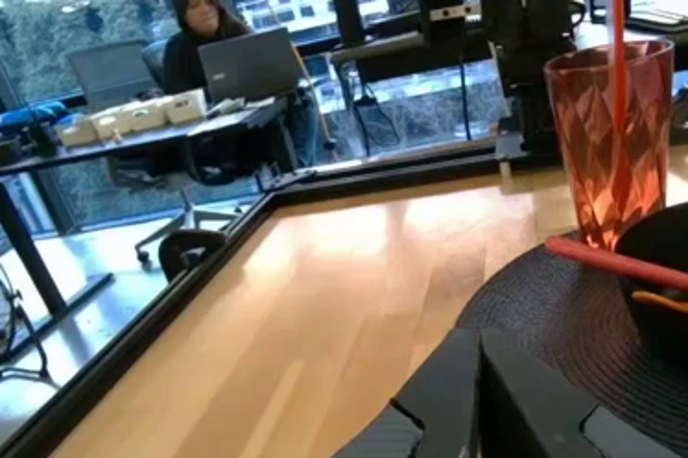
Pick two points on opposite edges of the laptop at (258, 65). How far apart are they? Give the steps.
Physical size: about 33.9 cm
Opposite edges: (207, 78), (293, 57)
Size in pixels = sqrt((293 - 207)^2 + (78 - 57)^2) = 89 px
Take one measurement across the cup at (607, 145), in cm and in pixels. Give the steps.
Physical size: about 7.8 cm
Opposite edges: (559, 145), (668, 145)
Size in pixels = 668 - 559 = 109 px
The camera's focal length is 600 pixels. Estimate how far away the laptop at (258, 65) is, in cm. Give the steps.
Depth = focal length * physical size / size in pixels = 600 * 33.9 / 89 = 228.5 cm
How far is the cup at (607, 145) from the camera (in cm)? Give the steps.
Depth = focal length * physical size / size in pixels = 600 * 7.8 / 109 = 42.9 cm
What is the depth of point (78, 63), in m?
2.99
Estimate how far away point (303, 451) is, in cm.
35.3
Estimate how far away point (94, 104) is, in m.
3.01
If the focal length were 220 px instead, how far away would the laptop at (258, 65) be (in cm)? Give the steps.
Depth = focal length * physical size / size in pixels = 220 * 33.9 / 89 = 83.8 cm
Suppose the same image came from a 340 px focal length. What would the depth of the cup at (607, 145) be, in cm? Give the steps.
Depth = focal length * physical size / size in pixels = 340 * 7.8 / 109 = 24.3 cm
